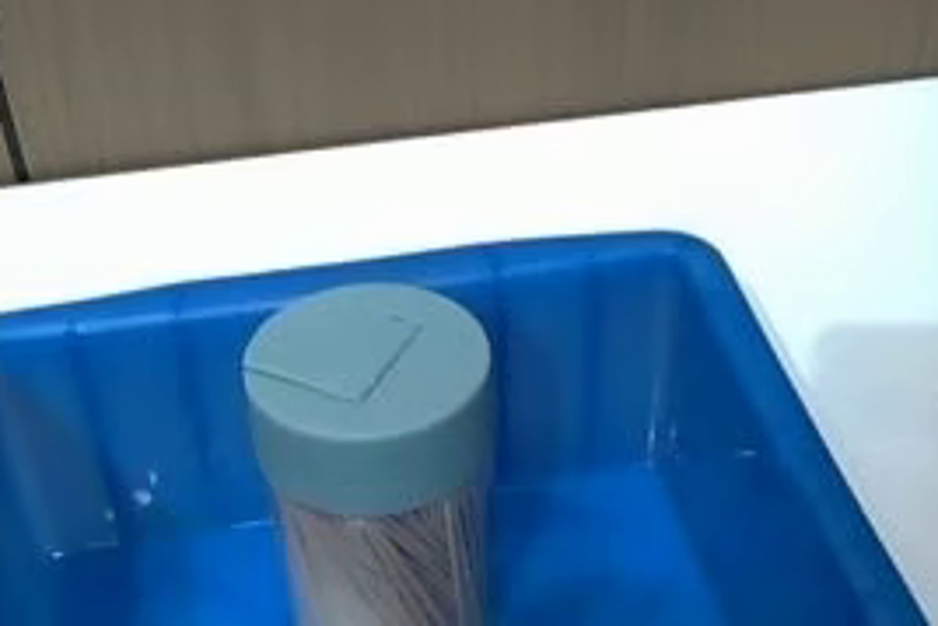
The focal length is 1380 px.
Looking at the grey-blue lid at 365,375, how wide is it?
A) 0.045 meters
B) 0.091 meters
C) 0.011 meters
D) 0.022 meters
A)
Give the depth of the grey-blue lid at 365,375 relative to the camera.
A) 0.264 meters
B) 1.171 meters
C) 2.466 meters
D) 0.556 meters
A)
